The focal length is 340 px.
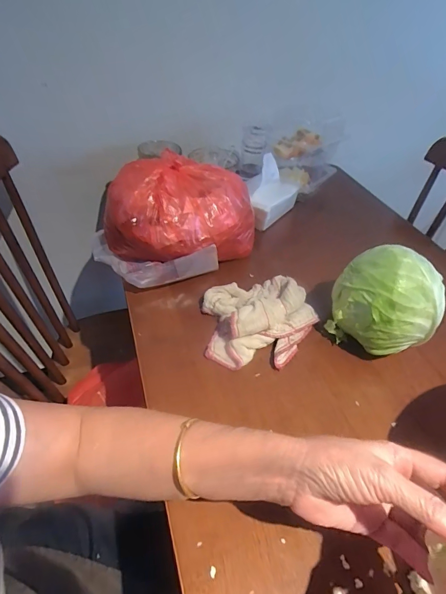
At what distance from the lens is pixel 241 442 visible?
268mm

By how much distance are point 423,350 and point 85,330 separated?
808 millimetres

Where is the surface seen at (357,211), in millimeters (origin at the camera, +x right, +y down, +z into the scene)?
(304, -193, 770)

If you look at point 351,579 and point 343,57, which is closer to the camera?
point 351,579

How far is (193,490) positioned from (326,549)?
133 millimetres

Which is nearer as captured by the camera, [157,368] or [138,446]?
[138,446]

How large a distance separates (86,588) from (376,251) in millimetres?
555

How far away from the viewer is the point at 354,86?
758 millimetres

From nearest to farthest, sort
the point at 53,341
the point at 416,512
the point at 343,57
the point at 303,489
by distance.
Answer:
the point at 416,512 < the point at 303,489 < the point at 343,57 < the point at 53,341

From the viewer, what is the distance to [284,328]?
46.6 centimetres

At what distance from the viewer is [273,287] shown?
0.515 m

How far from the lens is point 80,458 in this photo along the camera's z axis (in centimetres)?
30.8

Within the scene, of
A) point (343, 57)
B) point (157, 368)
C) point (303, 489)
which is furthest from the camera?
point (343, 57)

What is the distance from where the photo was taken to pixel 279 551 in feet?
0.975

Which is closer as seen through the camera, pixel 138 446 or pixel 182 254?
pixel 138 446

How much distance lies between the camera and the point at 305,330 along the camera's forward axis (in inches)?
18.63

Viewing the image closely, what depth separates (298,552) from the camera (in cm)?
29.7

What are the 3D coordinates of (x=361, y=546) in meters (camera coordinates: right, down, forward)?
(0.124, 0.223, 0.304)

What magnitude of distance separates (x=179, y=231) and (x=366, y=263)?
0.256m

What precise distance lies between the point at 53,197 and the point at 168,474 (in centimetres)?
82.9

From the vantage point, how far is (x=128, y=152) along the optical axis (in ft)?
2.470

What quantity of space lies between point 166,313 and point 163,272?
0.202 ft

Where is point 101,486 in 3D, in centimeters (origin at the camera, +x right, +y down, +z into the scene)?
(-11.0, 17.1, 30.7)
